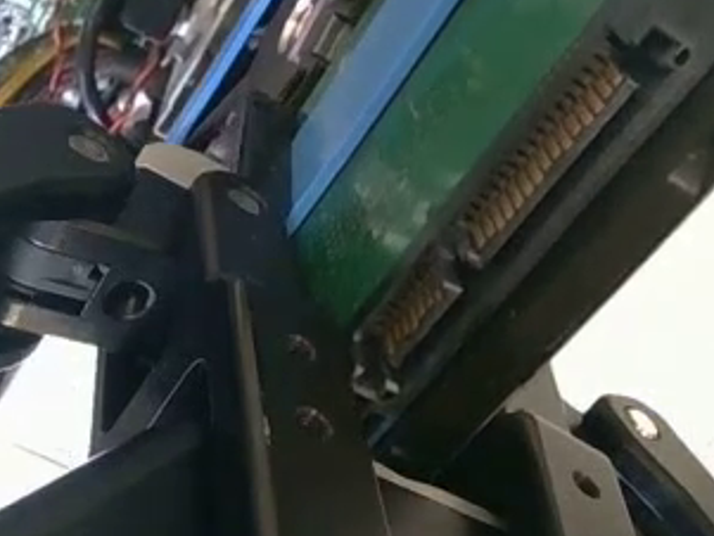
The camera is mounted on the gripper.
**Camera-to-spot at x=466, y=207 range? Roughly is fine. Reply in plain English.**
Close to 107 mm.

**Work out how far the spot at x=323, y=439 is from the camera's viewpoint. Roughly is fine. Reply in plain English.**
I'd say 83 mm.

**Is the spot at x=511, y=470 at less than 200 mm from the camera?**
Yes

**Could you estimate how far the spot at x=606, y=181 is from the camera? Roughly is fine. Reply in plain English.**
Close to 96 mm.

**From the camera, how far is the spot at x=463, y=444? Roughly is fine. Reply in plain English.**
Maybe 114 mm.

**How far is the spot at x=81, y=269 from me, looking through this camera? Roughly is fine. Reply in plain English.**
Looks like 105 mm.

